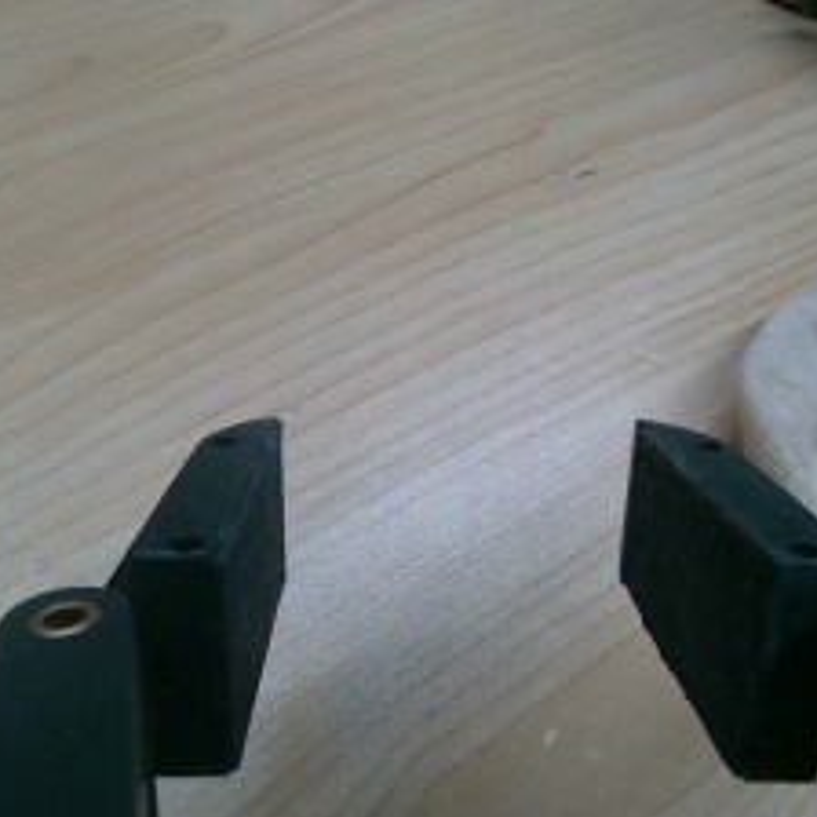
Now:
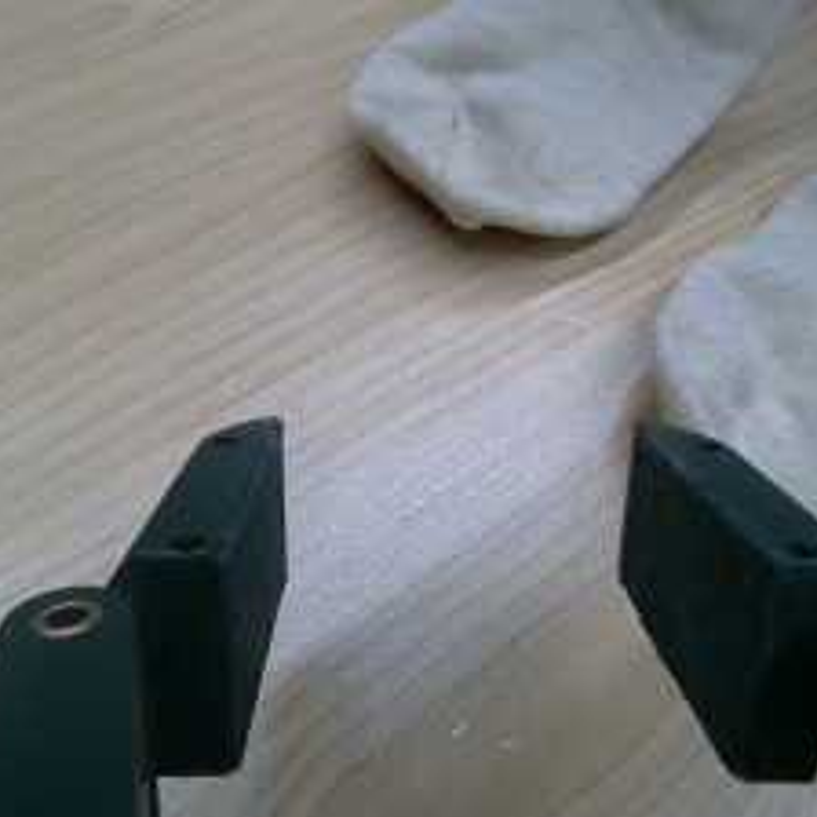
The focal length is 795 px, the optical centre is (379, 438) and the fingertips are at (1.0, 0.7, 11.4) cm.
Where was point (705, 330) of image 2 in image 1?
[789, 374]
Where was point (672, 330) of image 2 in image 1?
[759, 373]
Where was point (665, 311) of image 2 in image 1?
[752, 355]
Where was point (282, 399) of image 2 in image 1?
[379, 414]
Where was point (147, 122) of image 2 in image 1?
[245, 139]
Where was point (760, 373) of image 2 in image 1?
out of view
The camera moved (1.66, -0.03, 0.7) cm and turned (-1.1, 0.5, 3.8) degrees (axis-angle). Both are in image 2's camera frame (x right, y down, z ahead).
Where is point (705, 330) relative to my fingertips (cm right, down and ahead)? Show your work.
Same point in image 1: (789, 374)
Lens distortion: small
Without the rotation = (789, 374) rotated by (1.1, -0.5, -3.8) degrees = (775, 332)
Parallax in x = 775 − 705 = 70 px
Pixels from centre = 775 − 379 = 396 px
Depth = (focal length × move right − pixels from centre × move ahead) ÷ parallax = (795 × 1.66 − 396 × 0.7) ÷ 70 = (1319.7 − 277.2) ÷ 70 = 1042.5 ÷ 70 = 14.9 cm
Right of the camera = (x − centre x) × depth ÷ focal length = (705 − 379) × 14.9 ÷ 795 = 6.1 cm
Down from the camera = (y − centre y) × depth ÷ focal length = (330 − 438) × 14.9 ÷ 795 = -2.0 cm
From the fingertips = (right, down, depth) − fingertips = (6.1, -2.0, 14.9) − (1.0, 0.7, 11.4) = (5.1, -2.7, 3.5) cm
Is that point where the fingertips would close? no
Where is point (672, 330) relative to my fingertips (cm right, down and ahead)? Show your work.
Same point in image 1: (759, 373)
Lens distortion: small
Without the rotation = (759, 373) rotated by (1.1, -0.5, -3.8) degrees = (746, 333)
Parallax in x = 746 − 672 = 74 px
Pixels from centre = 746 − 379 = 367 px
Depth = (focal length × move right − pixels from centre × move ahead) ÷ parallax = (795 × 1.66 − 367 × 0.7) ÷ 74 = (1319.7 − 256.9) ÷ 74 = 1062.8 ÷ 74 = 14.4 cm
Right of the camera = (x − centre x) × depth ÷ focal length = (672 − 379) × 14.4 ÷ 795 = 5.3 cm
Down from the camera = (y − centre y) × depth ÷ focal length = (330 − 438) × 14.4 ÷ 795 = -2.0 cm
From the fingertips = (right, down, depth) − fingertips = (5.3, -2.0, 14.4) − (1.0, 0.7, 11.4) = (4.3, -2.7, 3.0) cm
Is that point where the fingertips would close? no
